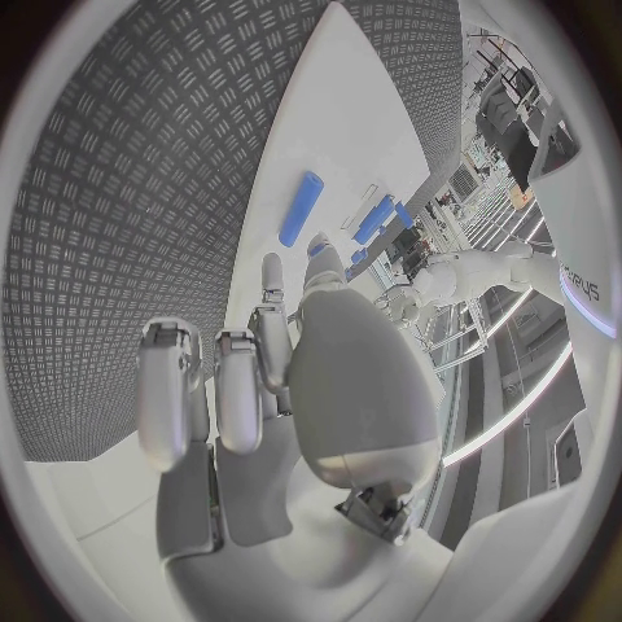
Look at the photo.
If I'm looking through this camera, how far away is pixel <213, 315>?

17.7 centimeters

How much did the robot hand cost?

Can't tell from the photo.

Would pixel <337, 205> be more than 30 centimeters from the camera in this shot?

No

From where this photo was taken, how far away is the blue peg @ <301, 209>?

11.1 centimeters

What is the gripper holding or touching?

The fingertips seem to be near or touching a small blue object, but it's hard to tell whether it is held.

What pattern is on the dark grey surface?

It has a repeating pattern of short, light dashes grouped in alternating directions, like tread plate.

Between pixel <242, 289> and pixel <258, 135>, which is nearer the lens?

Pixel <258, 135>

